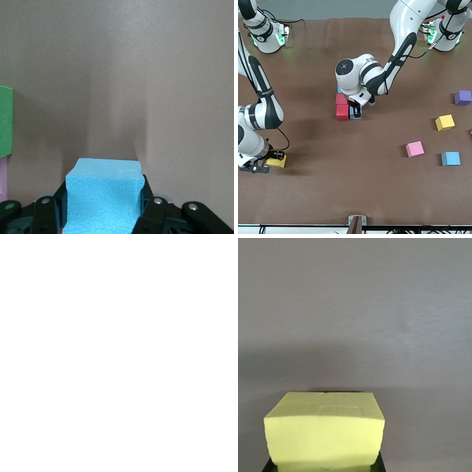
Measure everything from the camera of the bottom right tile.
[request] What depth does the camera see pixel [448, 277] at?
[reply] 0.211 metres
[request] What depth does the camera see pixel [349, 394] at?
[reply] 0.176 metres
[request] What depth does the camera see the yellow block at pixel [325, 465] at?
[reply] 0.129 metres
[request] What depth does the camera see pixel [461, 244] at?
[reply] 0.210 metres
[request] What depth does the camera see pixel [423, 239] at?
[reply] 0.209 metres
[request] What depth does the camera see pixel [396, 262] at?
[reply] 0.209 metres
